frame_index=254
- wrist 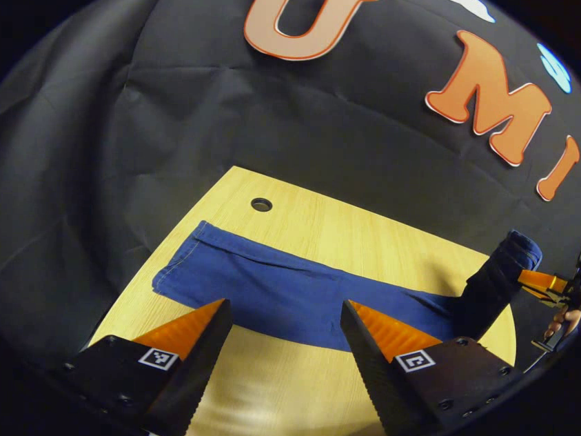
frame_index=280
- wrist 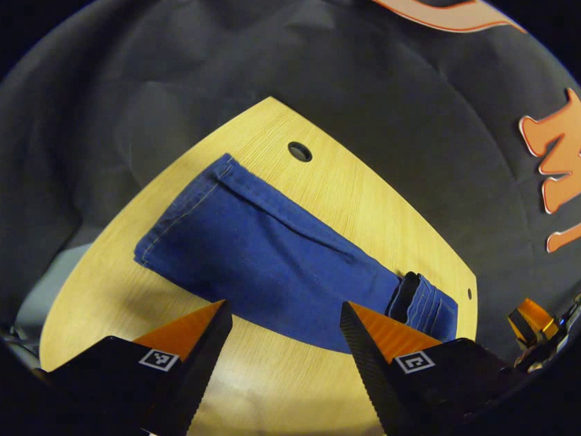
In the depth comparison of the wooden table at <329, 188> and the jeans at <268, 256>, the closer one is the jeans.
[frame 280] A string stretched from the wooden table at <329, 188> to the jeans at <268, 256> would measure 22.0 cm.
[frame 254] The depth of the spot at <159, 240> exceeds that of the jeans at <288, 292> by 27.6 cm.
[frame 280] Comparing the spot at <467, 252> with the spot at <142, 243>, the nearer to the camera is the spot at <142, 243>.
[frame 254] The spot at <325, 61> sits 36.8 cm from the camera.
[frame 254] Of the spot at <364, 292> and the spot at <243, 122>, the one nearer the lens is the spot at <364, 292>.
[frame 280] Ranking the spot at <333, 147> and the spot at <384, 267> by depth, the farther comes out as the spot at <333, 147>.
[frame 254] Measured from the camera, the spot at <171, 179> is 54.9 cm away.
